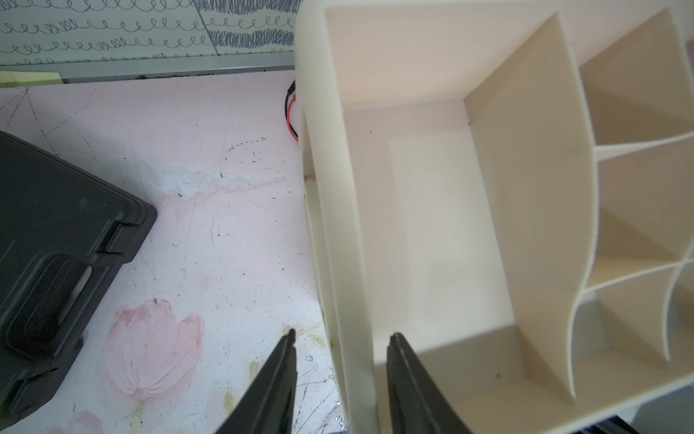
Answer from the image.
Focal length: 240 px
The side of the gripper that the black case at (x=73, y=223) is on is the left.
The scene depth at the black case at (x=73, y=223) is 24cm.
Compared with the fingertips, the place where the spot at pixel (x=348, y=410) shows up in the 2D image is lower.
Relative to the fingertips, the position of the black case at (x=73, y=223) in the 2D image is higher.
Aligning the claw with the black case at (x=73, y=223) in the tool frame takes 27cm left and 3cm down.
